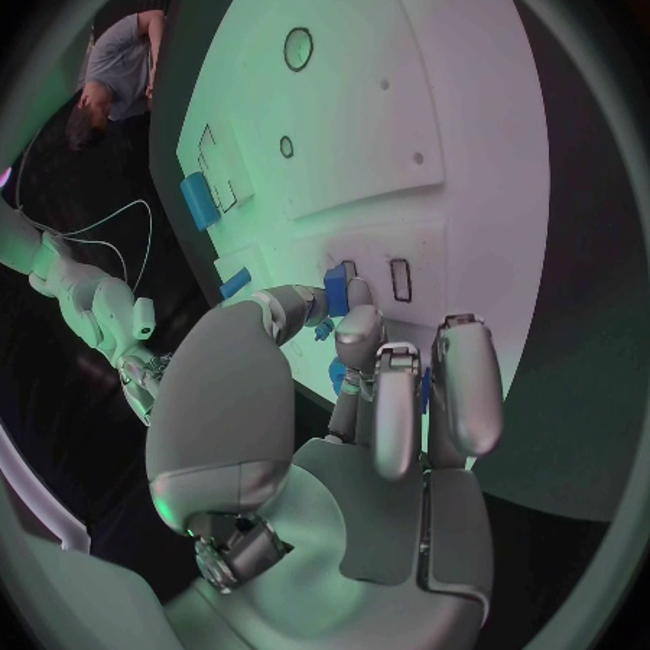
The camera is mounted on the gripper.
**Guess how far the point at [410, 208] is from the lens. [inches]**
It's about 3.5 in away.

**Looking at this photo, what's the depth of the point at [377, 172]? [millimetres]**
Close to 85 mm.

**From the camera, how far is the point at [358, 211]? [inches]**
Estimated at 4.3 in.

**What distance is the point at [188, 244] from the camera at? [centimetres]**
It's roughly 36.9 cm from the lens.

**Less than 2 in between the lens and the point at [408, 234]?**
no

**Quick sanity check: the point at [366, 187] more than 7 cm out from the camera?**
yes

